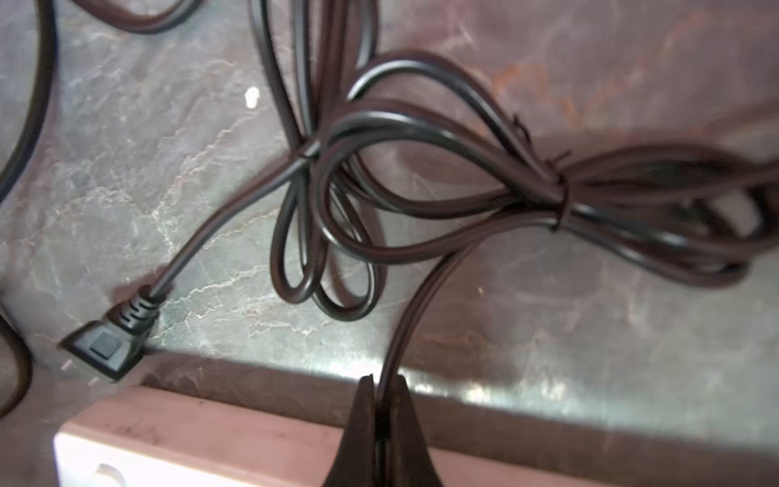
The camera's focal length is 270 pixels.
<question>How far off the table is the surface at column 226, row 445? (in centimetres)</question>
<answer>Approx. 2.3 cm.</answer>
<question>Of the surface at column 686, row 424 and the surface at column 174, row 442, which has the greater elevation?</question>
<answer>The surface at column 174, row 442.</answer>
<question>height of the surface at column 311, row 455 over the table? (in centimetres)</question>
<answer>Approx. 1.9 cm.</answer>
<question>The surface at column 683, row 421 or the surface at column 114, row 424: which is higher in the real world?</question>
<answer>The surface at column 114, row 424.</answer>
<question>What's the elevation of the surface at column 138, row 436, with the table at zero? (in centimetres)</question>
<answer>Approx. 2.8 cm.</answer>
